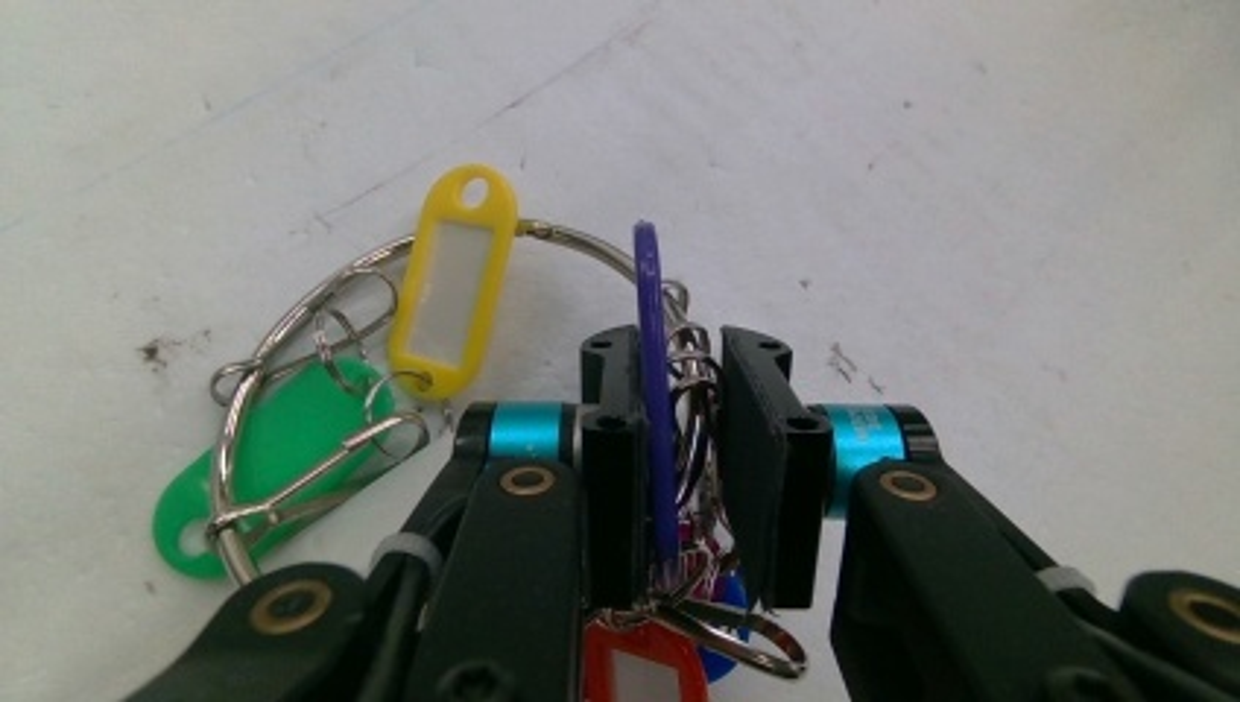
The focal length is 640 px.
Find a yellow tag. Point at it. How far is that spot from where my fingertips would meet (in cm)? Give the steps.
Where the fingertips would meet: at (677, 386), depth ≈ 11.2 cm
Yellow tag: at (466, 226), depth ≈ 12.7 cm
Ahead = object depth − fingertip depth = 12.7 − 11.2 = 1.5 cm
Right of the fingertips ≈ -4.1 cm
Down from the fingertips ≈ -3.1 cm
Total distance = √(ahead² + right² + down²) = √(1.5² + (-4.1)² + (-3.1)²) = 5.4 cm
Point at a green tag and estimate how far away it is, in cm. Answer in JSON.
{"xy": [308, 416], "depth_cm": 12.1}
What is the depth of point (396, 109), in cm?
14.9
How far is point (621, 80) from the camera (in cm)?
16.4
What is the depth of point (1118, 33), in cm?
20.7
